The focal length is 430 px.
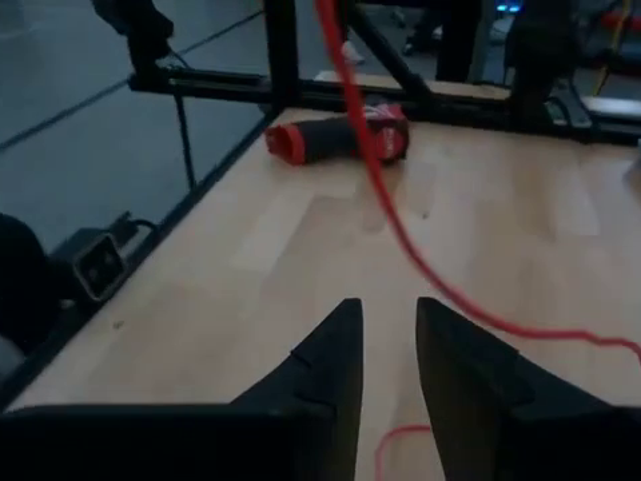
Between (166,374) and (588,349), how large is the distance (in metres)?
0.308

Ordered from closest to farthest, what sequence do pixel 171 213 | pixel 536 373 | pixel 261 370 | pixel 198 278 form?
1. pixel 536 373
2. pixel 261 370
3. pixel 198 278
4. pixel 171 213

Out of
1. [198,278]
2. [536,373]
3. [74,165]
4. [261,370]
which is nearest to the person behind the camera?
[536,373]

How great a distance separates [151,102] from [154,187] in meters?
0.996

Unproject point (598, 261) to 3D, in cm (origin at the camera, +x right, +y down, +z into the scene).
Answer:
(25.9, 1.9, 38.5)

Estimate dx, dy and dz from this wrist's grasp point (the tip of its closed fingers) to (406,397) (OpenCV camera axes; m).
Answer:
(0.040, 0.086, 0.179)

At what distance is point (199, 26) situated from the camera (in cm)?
380.4

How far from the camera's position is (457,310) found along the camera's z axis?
1.135 ft

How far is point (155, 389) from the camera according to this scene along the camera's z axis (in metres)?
0.299

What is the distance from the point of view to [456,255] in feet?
1.304

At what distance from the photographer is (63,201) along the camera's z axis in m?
1.853

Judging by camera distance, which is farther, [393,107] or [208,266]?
[393,107]

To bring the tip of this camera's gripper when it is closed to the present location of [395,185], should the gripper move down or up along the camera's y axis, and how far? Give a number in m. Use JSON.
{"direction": "up", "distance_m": 0.083}

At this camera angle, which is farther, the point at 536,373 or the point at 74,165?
the point at 74,165

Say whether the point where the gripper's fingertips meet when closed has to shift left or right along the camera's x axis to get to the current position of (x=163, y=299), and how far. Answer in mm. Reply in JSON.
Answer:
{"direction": "left", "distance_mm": 146}

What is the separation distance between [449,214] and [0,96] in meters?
3.062

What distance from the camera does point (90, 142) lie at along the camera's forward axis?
2254 millimetres

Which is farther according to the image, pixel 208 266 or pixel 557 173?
pixel 557 173

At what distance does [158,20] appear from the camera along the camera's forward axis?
2.254 ft

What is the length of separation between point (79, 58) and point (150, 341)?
3.539 meters

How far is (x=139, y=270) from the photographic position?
0.392 meters

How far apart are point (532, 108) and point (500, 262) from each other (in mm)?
309

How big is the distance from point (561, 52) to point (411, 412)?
19.14 inches

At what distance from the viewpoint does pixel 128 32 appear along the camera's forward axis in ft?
2.228

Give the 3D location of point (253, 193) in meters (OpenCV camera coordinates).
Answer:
(-0.074, -0.053, 0.488)

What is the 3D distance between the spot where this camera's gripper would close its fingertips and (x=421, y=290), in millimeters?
267

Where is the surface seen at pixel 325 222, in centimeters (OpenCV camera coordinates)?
(0.5, -1.8, 44.3)
